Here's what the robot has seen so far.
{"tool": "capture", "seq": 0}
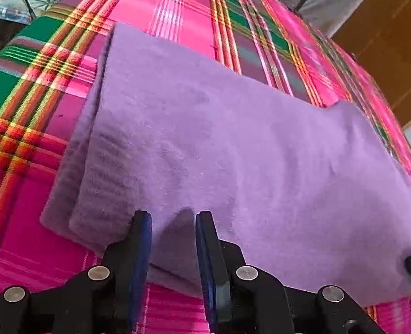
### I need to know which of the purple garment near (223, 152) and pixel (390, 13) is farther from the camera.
Pixel (390, 13) is the farther one.

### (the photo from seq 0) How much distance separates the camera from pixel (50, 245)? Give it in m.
Looks like 0.108 m.

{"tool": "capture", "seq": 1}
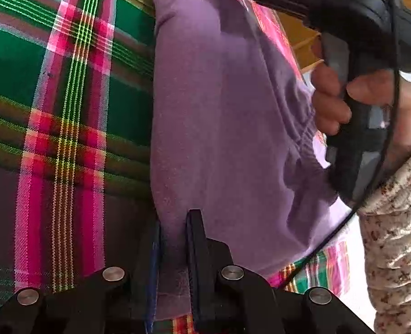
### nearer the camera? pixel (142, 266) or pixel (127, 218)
pixel (142, 266)

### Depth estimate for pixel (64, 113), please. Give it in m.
Depth: 0.118 m.

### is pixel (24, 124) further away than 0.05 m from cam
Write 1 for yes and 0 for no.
1

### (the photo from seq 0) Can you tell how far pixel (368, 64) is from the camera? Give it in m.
Its depth is about 1.391 m.

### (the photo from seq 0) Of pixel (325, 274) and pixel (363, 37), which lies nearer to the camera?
Pixel (325, 274) is in front.

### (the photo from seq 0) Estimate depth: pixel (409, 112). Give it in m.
Looks like 1.094 m.

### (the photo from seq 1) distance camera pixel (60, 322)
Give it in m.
Estimated at 0.063 m.

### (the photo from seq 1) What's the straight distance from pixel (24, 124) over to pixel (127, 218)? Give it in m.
approx 0.066 m

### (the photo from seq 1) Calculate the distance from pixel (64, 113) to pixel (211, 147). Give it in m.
I'd say 0.079 m.

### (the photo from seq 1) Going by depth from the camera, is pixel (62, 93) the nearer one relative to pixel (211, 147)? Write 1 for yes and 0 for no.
1

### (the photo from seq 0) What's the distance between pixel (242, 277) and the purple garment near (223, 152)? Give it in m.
Just about 0.093 m.

